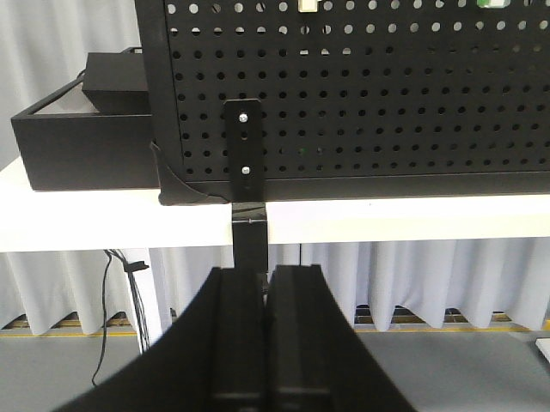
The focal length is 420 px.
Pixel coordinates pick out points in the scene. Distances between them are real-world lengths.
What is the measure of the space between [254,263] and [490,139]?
0.732 ft

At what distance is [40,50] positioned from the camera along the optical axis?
1.03m

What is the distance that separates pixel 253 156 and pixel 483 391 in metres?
1.18

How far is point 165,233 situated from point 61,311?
120.4 centimetres

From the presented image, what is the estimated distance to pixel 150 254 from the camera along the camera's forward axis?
691 millimetres

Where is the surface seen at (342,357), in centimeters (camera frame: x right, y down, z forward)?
(1.4, 3.1, 7.6)

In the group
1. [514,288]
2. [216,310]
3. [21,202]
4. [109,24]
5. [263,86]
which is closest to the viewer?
[216,310]

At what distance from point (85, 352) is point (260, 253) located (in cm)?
117.2

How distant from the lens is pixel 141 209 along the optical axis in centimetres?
37.7

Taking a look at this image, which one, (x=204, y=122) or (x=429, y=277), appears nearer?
(x=204, y=122)

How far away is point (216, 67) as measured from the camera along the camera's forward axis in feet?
1.05

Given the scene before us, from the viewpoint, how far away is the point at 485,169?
0.37 metres

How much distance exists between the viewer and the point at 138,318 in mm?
736

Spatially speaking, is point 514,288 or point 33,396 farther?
point 514,288

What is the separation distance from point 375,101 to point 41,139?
292 millimetres

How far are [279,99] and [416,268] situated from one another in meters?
1.13

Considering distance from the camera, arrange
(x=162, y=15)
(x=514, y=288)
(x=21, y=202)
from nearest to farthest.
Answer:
1. (x=162, y=15)
2. (x=21, y=202)
3. (x=514, y=288)

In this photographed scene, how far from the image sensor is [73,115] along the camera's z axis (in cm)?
37.7

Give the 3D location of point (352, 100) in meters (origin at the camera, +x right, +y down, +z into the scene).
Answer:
(0.070, -0.069, 0.335)

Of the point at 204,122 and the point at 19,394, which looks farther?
the point at 19,394

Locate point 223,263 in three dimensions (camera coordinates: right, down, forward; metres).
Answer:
(-0.119, 0.221, 1.238)

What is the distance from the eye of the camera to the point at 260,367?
0.07 meters

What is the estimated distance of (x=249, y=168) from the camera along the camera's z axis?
0.36m
